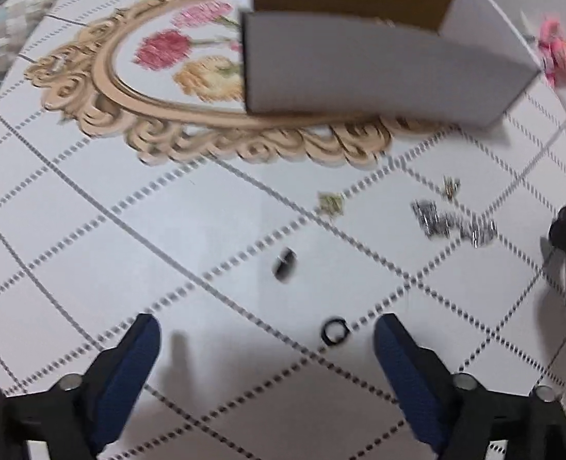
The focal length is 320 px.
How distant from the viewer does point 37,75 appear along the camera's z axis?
7.05 inches

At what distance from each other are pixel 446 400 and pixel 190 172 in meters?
0.150

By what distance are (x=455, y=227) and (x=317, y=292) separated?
3.50 inches

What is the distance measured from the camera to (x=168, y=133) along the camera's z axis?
0.544ft

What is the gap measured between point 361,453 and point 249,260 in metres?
0.110

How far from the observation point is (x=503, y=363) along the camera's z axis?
137 mm

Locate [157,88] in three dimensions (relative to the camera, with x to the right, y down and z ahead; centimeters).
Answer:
(-8.0, -9.1, 17.7)

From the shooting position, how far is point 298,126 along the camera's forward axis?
0.568 feet

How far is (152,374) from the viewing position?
12.5 cm

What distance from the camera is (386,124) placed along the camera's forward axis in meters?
0.179

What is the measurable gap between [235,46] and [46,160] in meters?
0.148

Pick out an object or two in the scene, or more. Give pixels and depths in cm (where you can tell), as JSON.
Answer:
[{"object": "silver chain", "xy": [454, 226]}, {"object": "black ring", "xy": [334, 331]}, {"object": "floral medallion", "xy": [171, 85], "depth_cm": 17.8}]

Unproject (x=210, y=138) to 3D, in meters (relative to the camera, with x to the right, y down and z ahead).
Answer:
(-0.039, -0.051, 0.166)

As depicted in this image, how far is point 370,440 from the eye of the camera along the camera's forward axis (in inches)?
4.82

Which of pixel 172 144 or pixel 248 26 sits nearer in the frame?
pixel 248 26

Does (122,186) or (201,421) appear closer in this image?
(201,421)

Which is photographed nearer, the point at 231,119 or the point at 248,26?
the point at 248,26

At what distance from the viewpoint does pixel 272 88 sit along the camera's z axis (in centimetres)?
15.5
